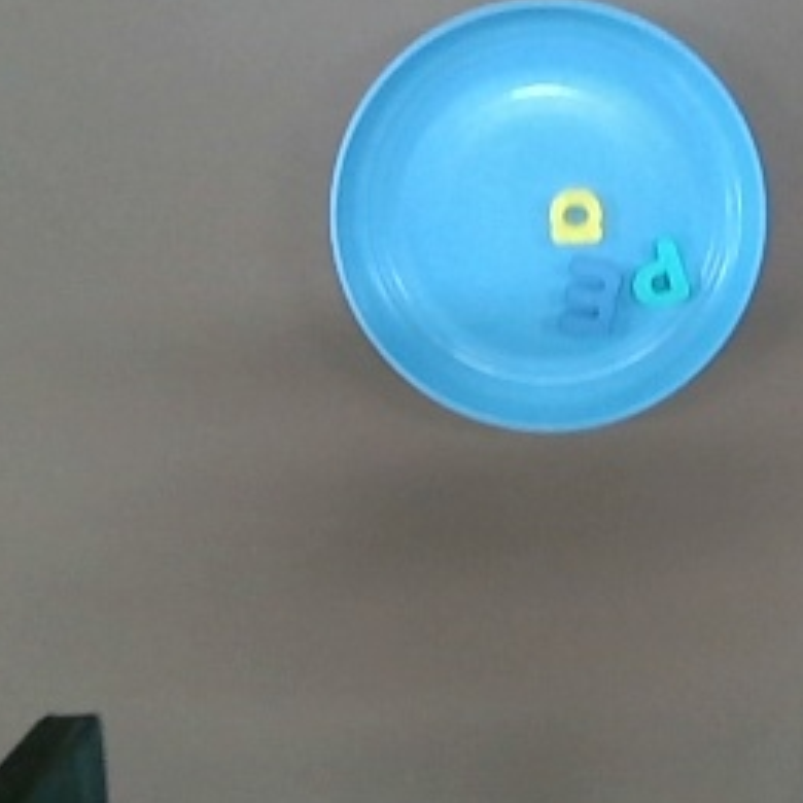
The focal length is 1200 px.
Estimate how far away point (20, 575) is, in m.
0.602
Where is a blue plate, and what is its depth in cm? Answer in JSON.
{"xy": [545, 199], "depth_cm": 56.1}
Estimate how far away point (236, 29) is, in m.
0.550
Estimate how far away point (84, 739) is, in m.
0.145
